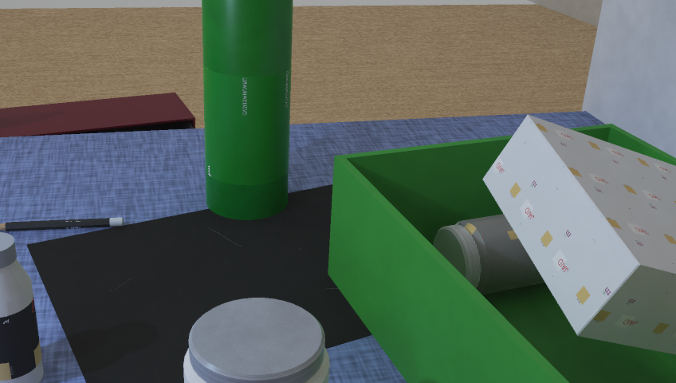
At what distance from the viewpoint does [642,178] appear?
613 mm

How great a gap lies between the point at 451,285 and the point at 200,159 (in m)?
0.513

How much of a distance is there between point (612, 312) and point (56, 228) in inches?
21.27

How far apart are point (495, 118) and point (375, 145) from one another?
21.5 centimetres

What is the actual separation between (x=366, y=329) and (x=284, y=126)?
244 millimetres

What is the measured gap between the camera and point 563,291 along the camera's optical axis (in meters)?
0.532

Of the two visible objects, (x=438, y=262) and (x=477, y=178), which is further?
(x=477, y=178)

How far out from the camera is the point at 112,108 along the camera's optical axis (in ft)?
7.484

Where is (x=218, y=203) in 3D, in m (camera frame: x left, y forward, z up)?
(0.124, 0.845, -0.013)

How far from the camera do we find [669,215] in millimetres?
576

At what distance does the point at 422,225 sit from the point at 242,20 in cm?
25.4

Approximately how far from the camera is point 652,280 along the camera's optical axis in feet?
1.629

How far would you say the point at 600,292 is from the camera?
0.505 metres

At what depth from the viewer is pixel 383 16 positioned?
5200 mm

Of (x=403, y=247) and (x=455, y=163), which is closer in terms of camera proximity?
(x=403, y=247)

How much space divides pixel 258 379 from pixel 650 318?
0.255 m

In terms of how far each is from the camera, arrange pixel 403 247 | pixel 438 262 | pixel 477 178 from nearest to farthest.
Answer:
pixel 438 262 < pixel 403 247 < pixel 477 178

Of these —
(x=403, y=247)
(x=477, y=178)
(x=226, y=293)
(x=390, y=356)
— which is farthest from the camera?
(x=477, y=178)

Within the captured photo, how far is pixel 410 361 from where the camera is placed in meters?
0.611

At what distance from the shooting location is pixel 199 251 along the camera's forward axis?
78.2 cm

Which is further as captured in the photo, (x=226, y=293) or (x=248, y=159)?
(x=248, y=159)

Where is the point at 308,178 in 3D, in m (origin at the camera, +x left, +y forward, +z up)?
(0.035, 0.945, 0.015)

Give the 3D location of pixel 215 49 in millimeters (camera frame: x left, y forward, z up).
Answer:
(116, 774, 135)
